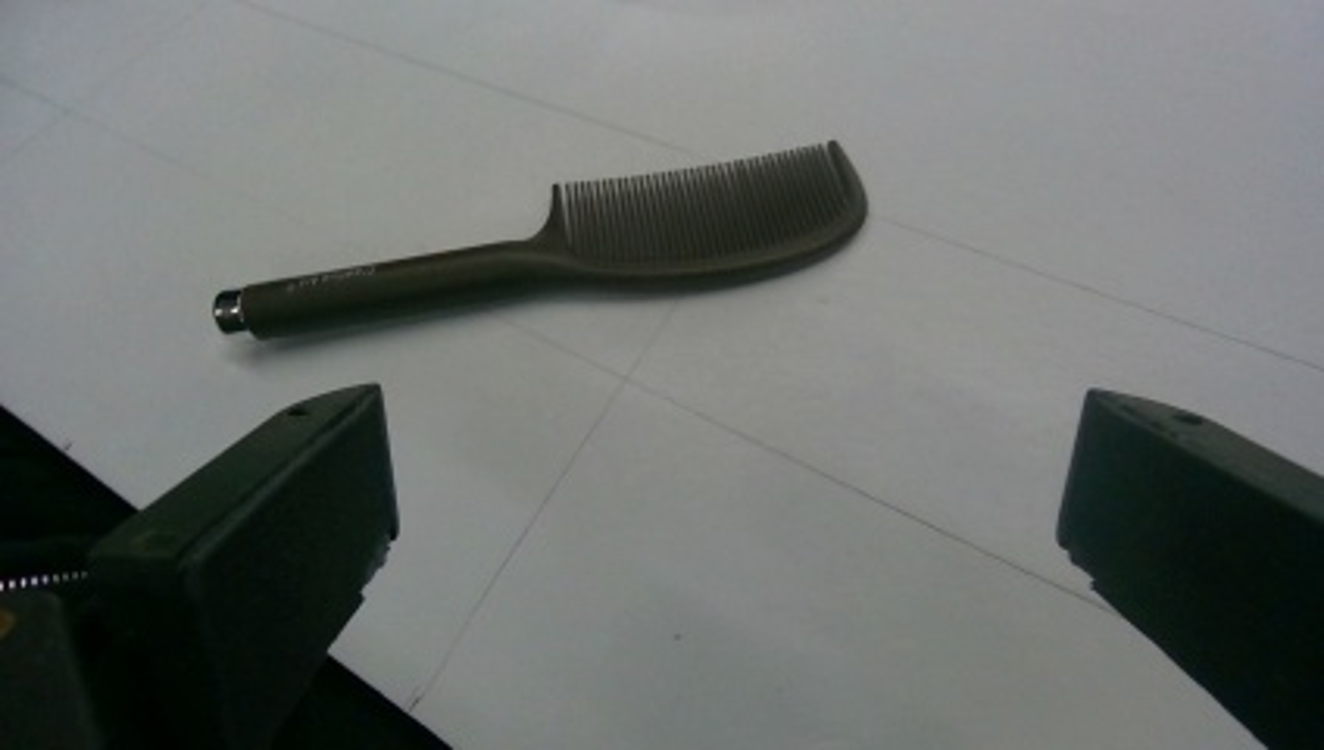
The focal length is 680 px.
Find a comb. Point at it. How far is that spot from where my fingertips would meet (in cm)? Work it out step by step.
Where the fingertips would meet: at (714, 414), depth ≈ 11.2 cm
Comb: at (594, 242), depth ≈ 23.0 cm
Forward = object depth − fingertip depth = 23.0 − 11.2 = 11.8 cm
Right of the fingertips ≈ -3.1 cm
Down from the fingertips ≈ -5.1 cm
Distance = √(forward² + right² + down²) = √(11.8² + (-3.1)² + (-5.1)²) = 13.2 cm
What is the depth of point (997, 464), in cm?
18.8
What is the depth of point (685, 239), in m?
0.228
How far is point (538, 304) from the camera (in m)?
0.230
